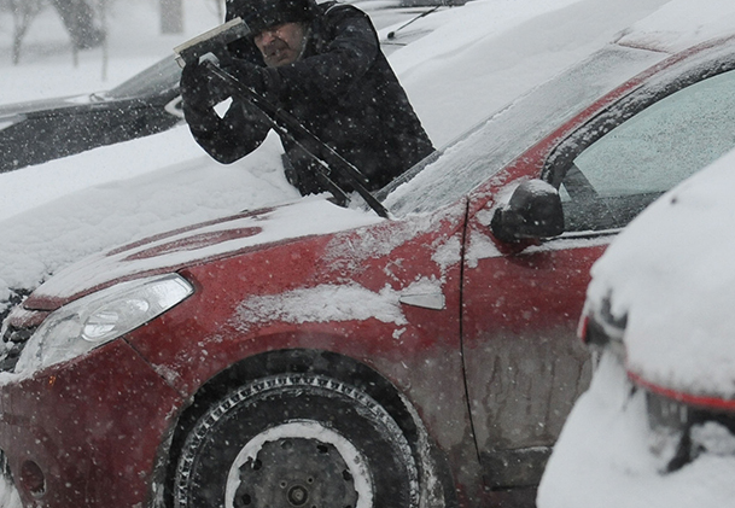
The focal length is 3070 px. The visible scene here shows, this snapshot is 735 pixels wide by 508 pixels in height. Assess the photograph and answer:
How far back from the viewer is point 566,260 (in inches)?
337

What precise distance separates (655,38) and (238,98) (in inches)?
64.7

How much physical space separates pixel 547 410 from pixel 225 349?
92 centimetres

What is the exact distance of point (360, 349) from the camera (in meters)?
8.56

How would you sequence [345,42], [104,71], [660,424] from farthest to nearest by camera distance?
[104,71]
[345,42]
[660,424]

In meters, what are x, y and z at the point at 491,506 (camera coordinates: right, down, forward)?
(0.35, 0.72, 8.74)

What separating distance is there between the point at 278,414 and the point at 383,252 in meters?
0.55

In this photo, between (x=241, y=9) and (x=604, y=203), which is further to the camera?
(x=241, y=9)

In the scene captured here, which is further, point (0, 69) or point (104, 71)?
point (0, 69)

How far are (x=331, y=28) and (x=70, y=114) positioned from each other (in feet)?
23.7

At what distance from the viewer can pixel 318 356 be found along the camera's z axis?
28.4ft

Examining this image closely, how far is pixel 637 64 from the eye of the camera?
9329 mm

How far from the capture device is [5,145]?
18130 mm

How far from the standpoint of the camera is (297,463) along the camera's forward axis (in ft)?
28.7

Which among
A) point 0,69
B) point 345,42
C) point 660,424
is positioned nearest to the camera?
point 660,424

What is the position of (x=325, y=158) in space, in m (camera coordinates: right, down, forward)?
(-0.14, -0.32, 10.20)

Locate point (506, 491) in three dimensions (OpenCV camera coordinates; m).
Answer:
(0.39, 0.68, 8.71)

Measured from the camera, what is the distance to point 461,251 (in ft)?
28.4

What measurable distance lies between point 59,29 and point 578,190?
6784 cm

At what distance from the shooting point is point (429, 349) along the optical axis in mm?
8566

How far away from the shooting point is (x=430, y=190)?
938cm

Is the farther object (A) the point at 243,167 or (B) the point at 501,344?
(A) the point at 243,167

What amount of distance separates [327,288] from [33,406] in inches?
36.4
